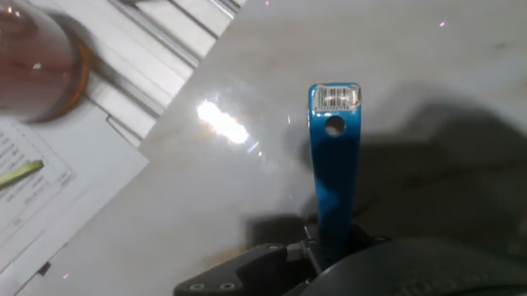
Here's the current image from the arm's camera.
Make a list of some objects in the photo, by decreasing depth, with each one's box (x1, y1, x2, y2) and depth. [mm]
1. white paper sheet: [0, 101, 147, 295], 258 mm
2. brown glass jar: [0, 0, 88, 121], 217 mm

